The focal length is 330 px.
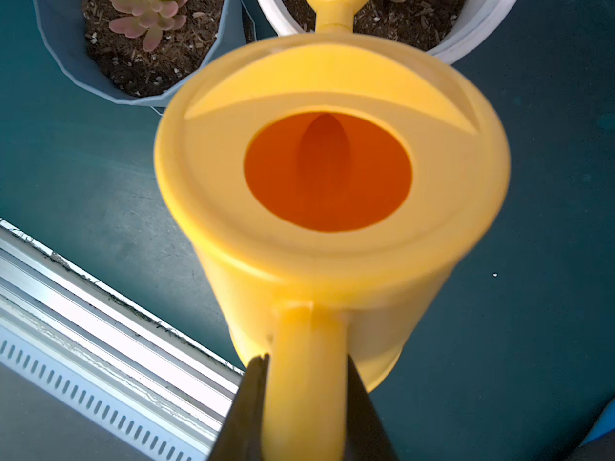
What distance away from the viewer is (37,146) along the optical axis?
34.4cm

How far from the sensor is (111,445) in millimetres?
408

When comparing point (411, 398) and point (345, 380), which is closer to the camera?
point (345, 380)

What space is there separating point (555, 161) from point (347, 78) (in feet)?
1.132

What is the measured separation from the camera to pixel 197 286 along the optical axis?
1.216 feet

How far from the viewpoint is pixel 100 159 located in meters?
0.346

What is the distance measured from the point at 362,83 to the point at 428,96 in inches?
0.70

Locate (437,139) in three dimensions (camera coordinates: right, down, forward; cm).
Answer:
(3.2, -2.1, 8.1)

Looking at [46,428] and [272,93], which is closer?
[272,93]

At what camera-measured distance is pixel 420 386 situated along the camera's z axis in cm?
38.8

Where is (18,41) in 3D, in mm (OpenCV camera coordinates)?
(-320, -194, 323)

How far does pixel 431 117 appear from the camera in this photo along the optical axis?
85mm

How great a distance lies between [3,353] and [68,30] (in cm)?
37.2

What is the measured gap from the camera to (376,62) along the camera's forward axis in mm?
90

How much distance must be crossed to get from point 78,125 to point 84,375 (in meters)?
0.272

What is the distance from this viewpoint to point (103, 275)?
371 mm

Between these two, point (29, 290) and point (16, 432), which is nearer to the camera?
point (29, 290)

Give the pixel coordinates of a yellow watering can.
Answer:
(331, 170)
